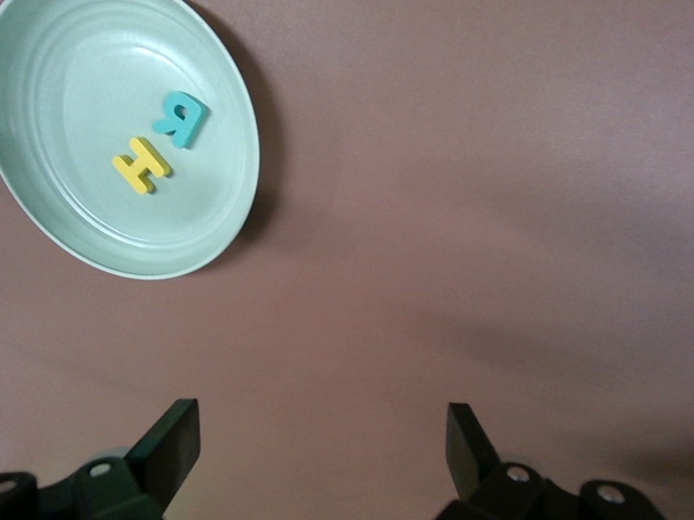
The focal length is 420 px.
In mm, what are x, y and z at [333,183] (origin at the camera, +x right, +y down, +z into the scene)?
(-12, -57, 295)

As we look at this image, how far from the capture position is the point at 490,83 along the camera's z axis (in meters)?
0.258

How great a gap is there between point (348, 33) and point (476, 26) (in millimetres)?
77

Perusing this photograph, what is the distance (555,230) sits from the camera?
286mm

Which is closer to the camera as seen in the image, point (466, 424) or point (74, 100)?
point (466, 424)

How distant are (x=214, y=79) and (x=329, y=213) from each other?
117 millimetres

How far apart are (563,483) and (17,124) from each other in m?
0.520

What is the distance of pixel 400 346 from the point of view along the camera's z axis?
33.6cm

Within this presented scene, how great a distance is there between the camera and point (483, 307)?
12.36 inches

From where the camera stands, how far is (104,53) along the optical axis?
11.04 inches

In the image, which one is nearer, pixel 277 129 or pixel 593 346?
pixel 277 129

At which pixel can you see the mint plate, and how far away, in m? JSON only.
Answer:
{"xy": [99, 65], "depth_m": 0.284}

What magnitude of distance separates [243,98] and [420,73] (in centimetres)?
11.1

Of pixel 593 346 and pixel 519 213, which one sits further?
pixel 593 346

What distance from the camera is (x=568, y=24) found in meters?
0.241

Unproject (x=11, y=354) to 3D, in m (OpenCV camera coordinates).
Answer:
(-0.326, 0.087, 0.401)

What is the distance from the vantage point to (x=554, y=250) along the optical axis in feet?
0.955

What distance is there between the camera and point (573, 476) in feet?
1.185
